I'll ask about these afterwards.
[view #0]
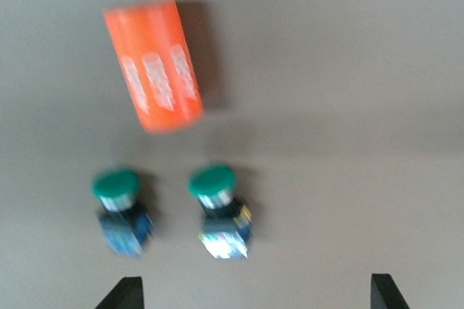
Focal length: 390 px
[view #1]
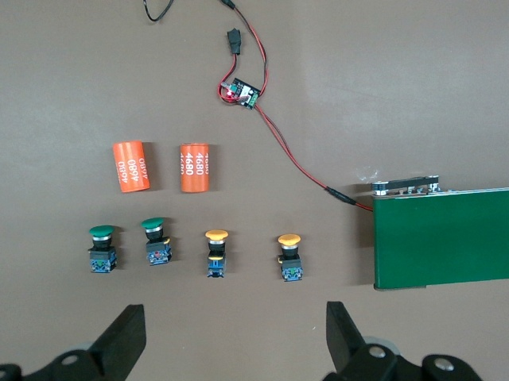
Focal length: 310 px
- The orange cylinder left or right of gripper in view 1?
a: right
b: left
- b
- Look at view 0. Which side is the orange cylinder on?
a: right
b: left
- b
